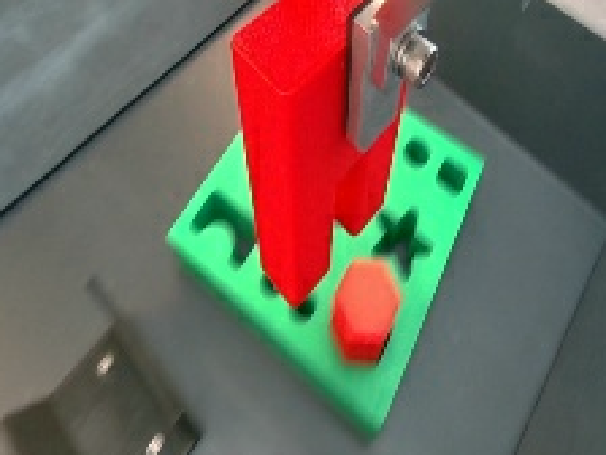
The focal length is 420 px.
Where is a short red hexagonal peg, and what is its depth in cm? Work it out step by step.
Position in the image: (369, 296)
Opposite edges: (334, 311), (396, 311)
Size in pixels = 396 - 334 = 62 px
Actual size ~ 4.7 cm
Distance = focal length * actual size / size in pixels = 420 * 4.7 / 62 = 31.8 cm
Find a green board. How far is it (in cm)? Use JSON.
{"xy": [434, 180], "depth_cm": 42.7}
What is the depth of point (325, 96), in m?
0.134
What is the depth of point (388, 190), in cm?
42.0
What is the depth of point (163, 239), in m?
0.448
